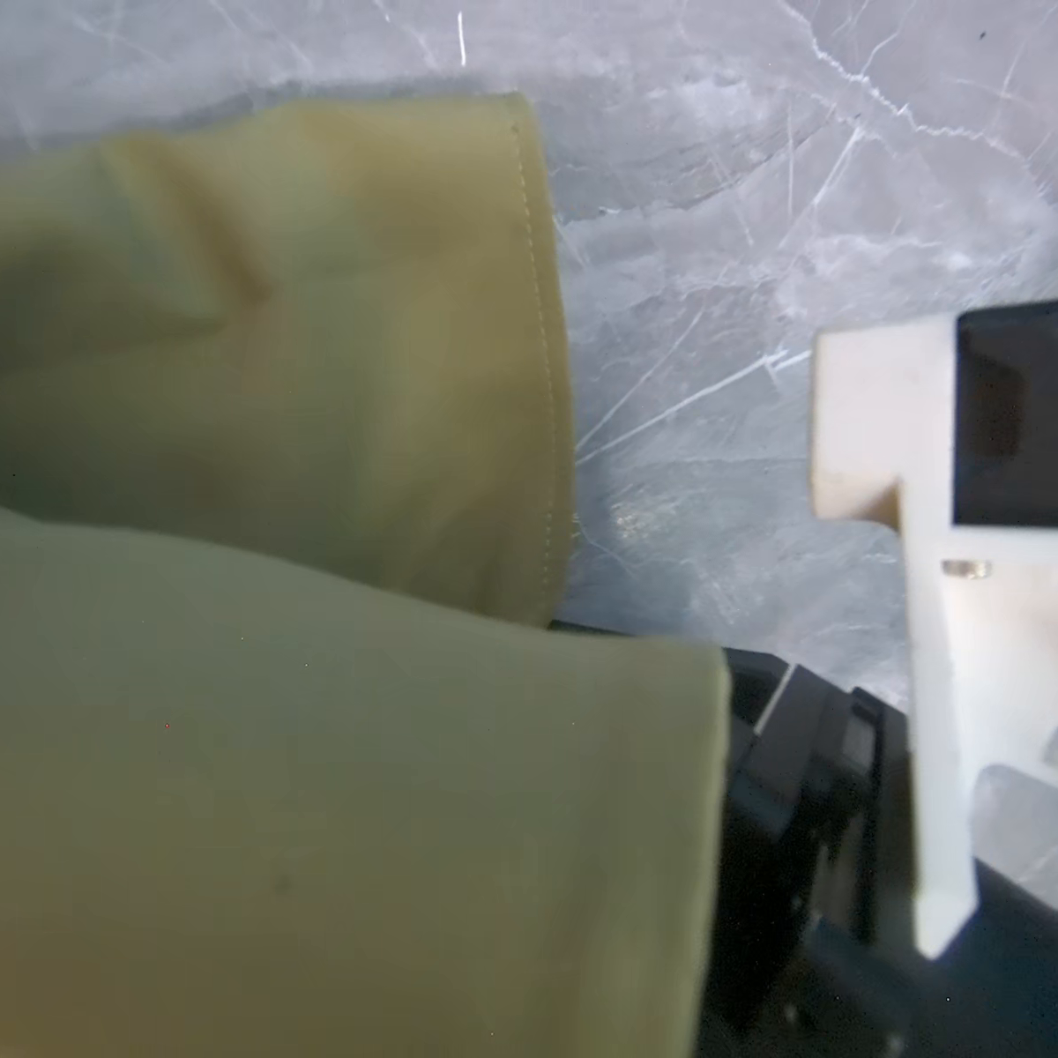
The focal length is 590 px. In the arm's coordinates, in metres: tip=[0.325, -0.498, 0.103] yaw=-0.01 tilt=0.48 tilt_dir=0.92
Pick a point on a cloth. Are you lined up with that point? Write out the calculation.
Cloth: pixel (231, 336)
Where the gripper would land: (439, 678)
Offset right in the image ≈ -0.050 m
Offset up in the image ≈ 0.087 m
Image right, in the arm's axes = (cos(yaw), sin(yaw)) = (cos(-0.01), sin(-0.01)) = (1.000, -0.010)
Image up, in the arm's axes = (-sin(yaw), cos(yaw)) = (0.010, 1.000)
Move = offset right × image right + offset up × image up = -0.050 × (1.000, -0.010) + 0.087 × (0.010, 1.000) = (-0.049, 0.087) m
Target = tip + move = (0.325, -0.498) + (-0.049, 0.087) = (0.276, -0.411) m
Distance to move = √((-0.049)² + 0.087²) = 0.100 m
Lined up (within 0.02 m)? 0.100 ≥ 0.02, so no
